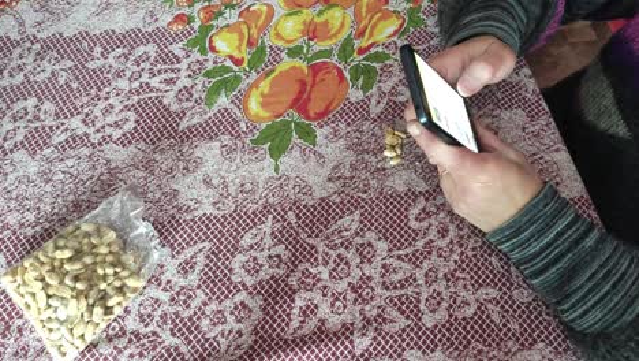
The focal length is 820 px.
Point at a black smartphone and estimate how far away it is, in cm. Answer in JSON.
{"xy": [437, 103], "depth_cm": 82.3}
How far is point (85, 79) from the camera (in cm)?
99.5
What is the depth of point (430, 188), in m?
0.927
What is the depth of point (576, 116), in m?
1.033
